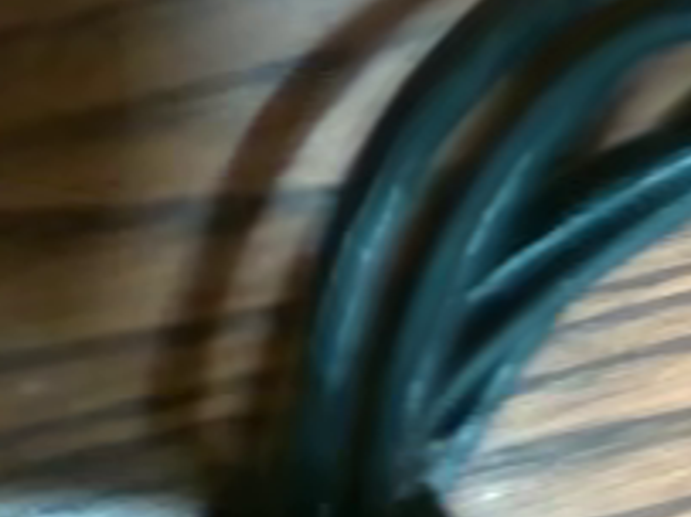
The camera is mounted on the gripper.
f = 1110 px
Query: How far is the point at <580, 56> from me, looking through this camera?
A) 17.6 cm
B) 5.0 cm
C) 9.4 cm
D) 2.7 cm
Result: C
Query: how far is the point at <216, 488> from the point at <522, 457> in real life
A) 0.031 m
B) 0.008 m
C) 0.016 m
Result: A
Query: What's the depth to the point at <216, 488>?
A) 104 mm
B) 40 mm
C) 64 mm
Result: A
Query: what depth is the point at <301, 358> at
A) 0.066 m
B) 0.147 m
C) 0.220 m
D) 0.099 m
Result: D
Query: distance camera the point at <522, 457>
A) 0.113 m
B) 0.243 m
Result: A
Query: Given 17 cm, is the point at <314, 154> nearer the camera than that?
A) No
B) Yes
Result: B
